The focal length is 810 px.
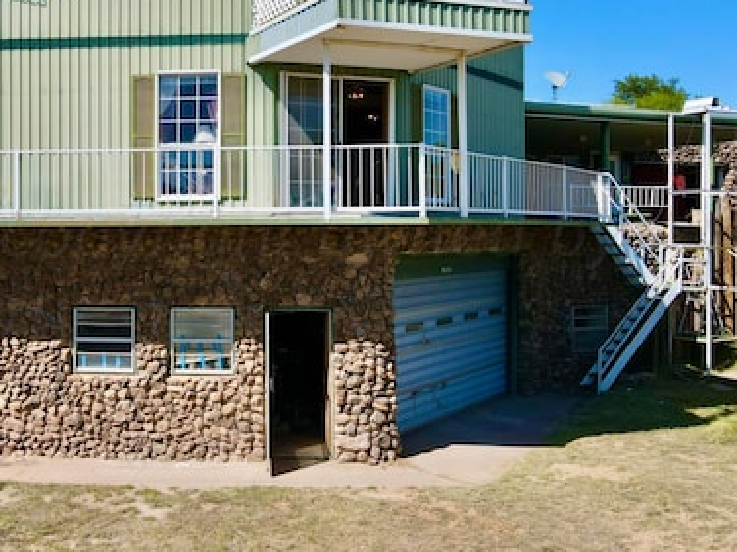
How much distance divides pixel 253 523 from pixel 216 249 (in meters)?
4.37

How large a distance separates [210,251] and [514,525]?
19.0 ft

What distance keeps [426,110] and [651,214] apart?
43.0 ft

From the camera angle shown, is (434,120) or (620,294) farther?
(620,294)

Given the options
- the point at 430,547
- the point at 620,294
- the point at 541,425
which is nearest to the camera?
the point at 430,547

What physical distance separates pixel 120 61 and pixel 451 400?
8.51 metres

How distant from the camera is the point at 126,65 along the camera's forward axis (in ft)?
42.4

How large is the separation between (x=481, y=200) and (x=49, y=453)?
8256 mm

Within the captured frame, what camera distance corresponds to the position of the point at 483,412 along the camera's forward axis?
15.8 meters

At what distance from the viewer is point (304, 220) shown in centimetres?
1148

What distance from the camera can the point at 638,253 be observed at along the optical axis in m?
17.8

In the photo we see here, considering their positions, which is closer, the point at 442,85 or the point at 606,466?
the point at 606,466

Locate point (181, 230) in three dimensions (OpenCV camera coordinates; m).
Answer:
(-2.89, -0.71, 12.31)

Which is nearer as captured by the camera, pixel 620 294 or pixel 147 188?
pixel 147 188

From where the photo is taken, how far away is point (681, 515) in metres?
10.3

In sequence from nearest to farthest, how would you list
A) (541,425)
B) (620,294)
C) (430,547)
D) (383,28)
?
(430,547) → (383,28) → (541,425) → (620,294)

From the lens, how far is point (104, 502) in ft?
34.1

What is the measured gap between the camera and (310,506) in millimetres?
10509

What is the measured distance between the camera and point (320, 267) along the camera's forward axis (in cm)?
1238

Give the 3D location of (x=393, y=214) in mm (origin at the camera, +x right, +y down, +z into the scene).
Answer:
(367, -980, 12930)

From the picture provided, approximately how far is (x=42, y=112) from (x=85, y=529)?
7.01 m

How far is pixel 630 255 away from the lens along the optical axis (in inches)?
673

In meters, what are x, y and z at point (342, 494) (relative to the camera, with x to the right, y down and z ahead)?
(-0.38, 2.92, 11.06)
